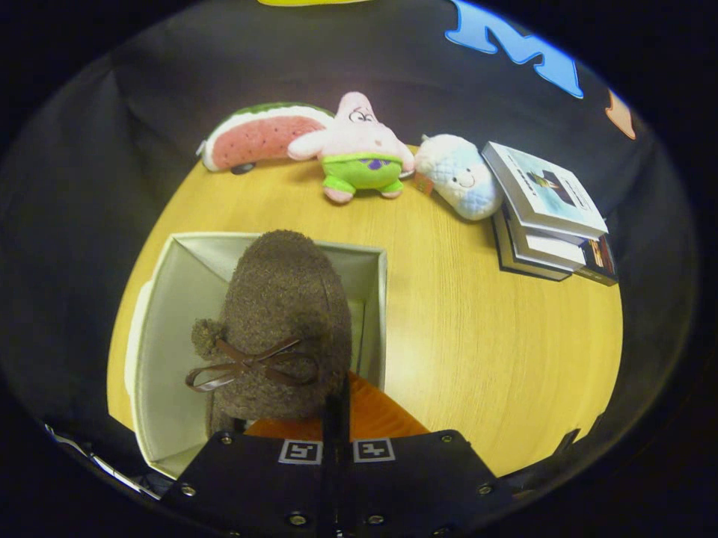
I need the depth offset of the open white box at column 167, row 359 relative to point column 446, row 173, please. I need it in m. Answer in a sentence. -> I'd say -0.193 m.
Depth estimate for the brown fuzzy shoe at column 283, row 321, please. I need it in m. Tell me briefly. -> Somewhere near 0.112 m.
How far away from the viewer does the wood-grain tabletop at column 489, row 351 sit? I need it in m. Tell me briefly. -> Maybe 0.313 m.
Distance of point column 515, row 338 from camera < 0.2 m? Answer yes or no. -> No
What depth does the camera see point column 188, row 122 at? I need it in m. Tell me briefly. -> Close to 0.448 m.
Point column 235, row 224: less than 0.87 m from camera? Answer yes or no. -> Yes
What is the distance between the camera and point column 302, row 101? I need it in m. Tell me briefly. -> Maybe 0.427 m.
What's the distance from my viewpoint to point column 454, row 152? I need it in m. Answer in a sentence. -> I'd say 0.346 m.
